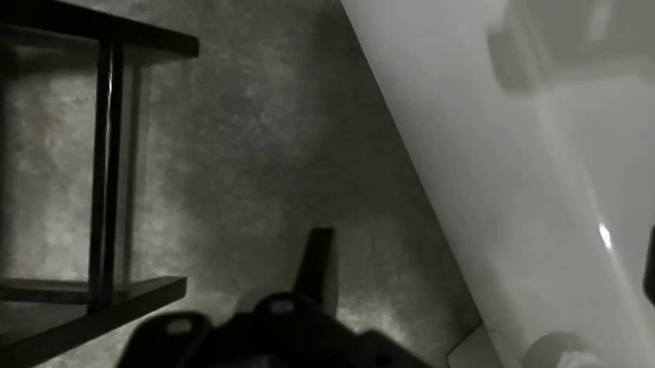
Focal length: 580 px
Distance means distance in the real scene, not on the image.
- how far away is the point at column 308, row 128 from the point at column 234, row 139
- Just about 12.9 cm.
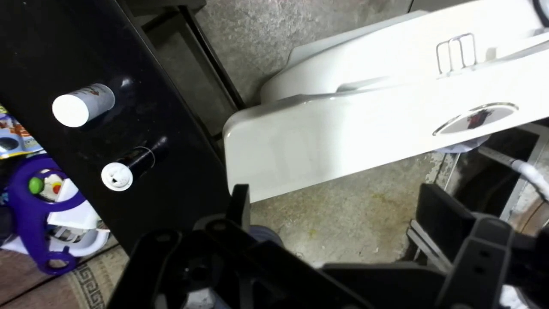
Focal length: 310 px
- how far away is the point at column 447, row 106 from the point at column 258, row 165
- Just about 19.8 cm.
